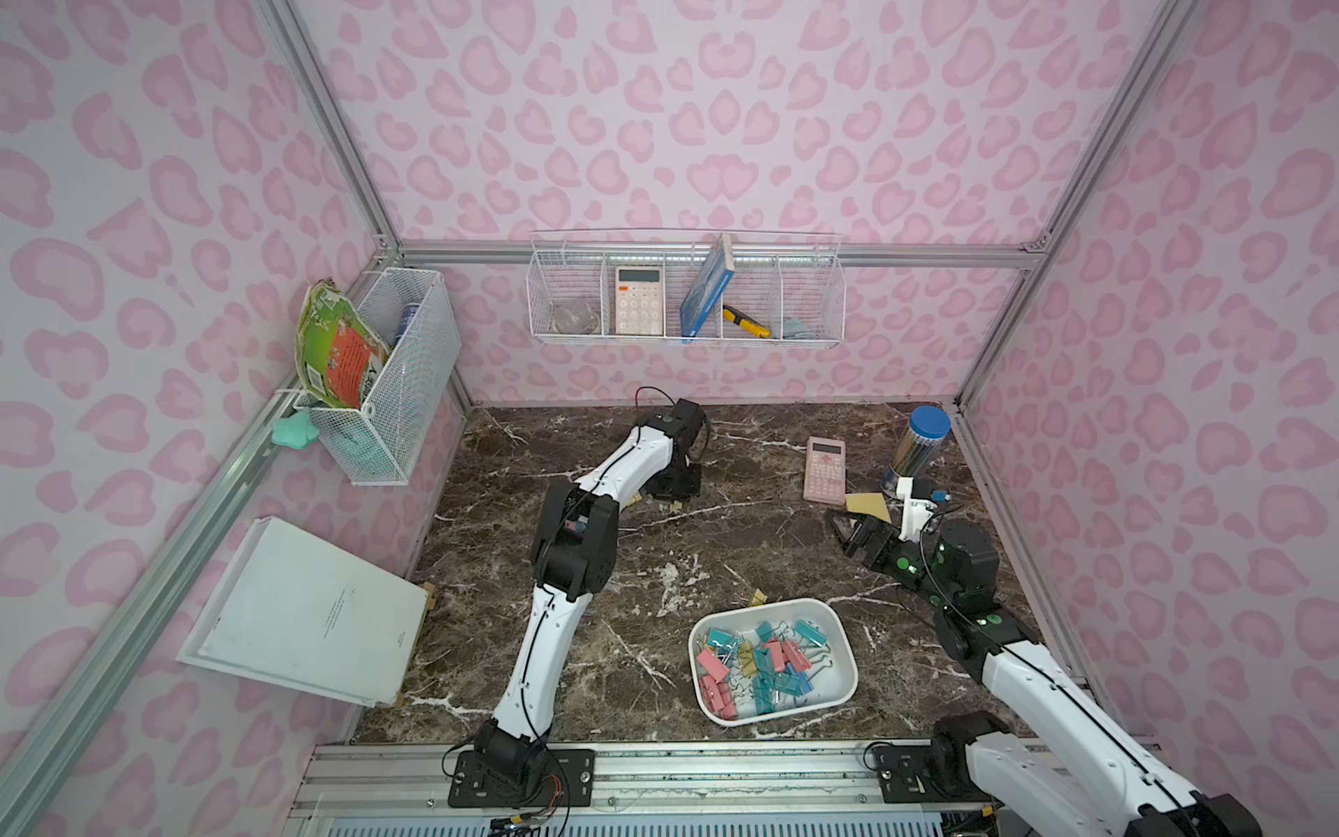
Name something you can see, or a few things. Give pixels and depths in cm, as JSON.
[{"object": "yellow binder clip cluster", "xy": [747, 659], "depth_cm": 84.5}, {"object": "pink binder clip", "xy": [717, 690], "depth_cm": 80.4}, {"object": "white storage tray", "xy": [819, 612], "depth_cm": 85.2}, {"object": "pink calculator", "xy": [823, 456], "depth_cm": 111.2}, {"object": "teal binder clip", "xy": [720, 640], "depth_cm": 85.1}, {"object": "pencil jar blue lid", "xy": [925, 421], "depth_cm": 92.3}]
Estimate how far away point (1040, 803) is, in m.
0.53
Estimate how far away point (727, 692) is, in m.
0.81
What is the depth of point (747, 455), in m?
1.14
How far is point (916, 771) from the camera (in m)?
0.74
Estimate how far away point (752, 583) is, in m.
0.95
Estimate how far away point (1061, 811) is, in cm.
51.2
